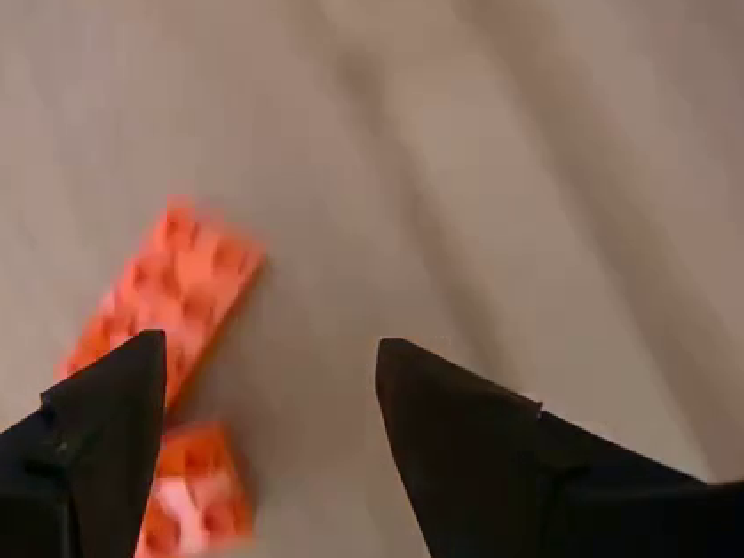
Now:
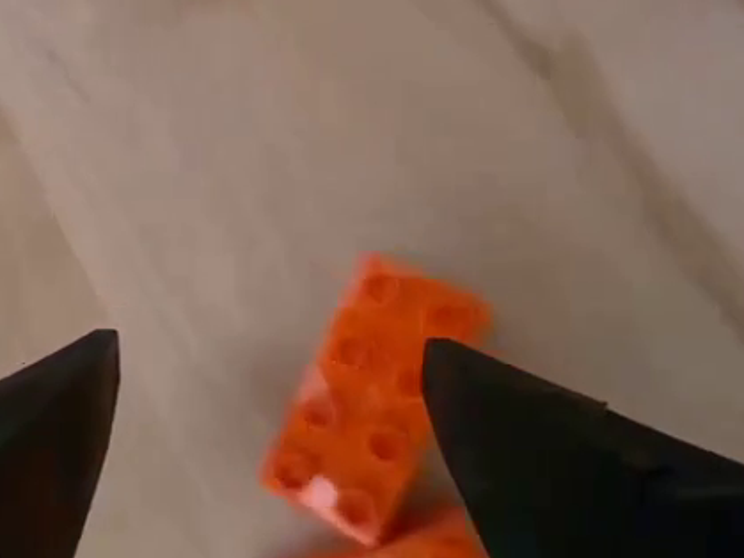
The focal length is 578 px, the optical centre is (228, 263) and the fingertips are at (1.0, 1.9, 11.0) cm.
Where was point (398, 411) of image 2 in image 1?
[181, 331]
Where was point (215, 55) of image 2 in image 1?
[82, 16]
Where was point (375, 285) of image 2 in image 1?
[175, 225]
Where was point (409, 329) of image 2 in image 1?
[199, 266]
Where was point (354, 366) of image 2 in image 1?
[151, 292]
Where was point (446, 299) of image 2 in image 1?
[230, 242]
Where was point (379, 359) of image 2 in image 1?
[171, 288]
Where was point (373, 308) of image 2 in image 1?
[172, 245]
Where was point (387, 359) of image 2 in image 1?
[178, 288]
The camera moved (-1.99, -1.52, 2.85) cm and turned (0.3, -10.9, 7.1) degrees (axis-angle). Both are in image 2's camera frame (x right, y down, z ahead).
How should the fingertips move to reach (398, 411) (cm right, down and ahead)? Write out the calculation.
Match in image 1: (181, 331)
Lens distortion: small
Corrected for the turn = (181, 331) rotated by (-0.3, 10.9, -7.1) degrees = (300, 333)
Disparity in x = 300 - 398 = -98 px
Pixels from centre = 300 - 228 = 72 px
Depth = (focal length · move right - pixels from centre · move ahead) / disparity = (578 · (-1.99) - 72 · 2.85) / (-98) = (-1150.22 - 205.2) / (-98) = -1355.42 / (-98) = 13.8 cm
Right of the camera = (x - centre x) · depth / focal length = (398 - 228) · 13.8 / 578 = 4.1 cm
Down from the camera = (y - centre y) · depth / focal length = (411 - 263) · 13.8 / 578 = 3.5 cm
Offset = (right, down, depth) - fingertips = (4.1, 3.5, 13.8) - (1.0, 1.9, 11.0) = (3.1, 1.6, 2.8) cm
Would closing now pinch that exact spot? no
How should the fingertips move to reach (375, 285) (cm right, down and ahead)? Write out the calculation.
Match in image 1: (175, 225)
Lens distortion: small
Corrected for the turn = (175, 225) rotated by (-0.3, 10.9, -7.1) degrees = (281, 228)
Disparity in x = 281 - 375 = -94 px
Pixels from centre = 281 - 228 = 53 px
Depth = (focal length · move right - pixels from centre · move ahead) / disparity = (578 · (-1.99) - 53 · 2.85) / (-94) = (-1150.22 - 151.05) / (-94) = -1301.27 / (-94) = 13.8 cm
Right of the camera = (x - centre x) · depth / focal length = (375 - 228) · 13.8 / 578 = 3.5 cm
Down from the camera = (y - centre y) · depth / focal length = (285 - 263) · 13.8 / 578 = 0.5 cm
Offset = (right, down, depth) - fingertips = (3.5, 0.5, 13.8) - (1.0, 1.9, 11.0) = (2.5, -1.4, 2.8) cm
Would closing now pinch that exact spot? no
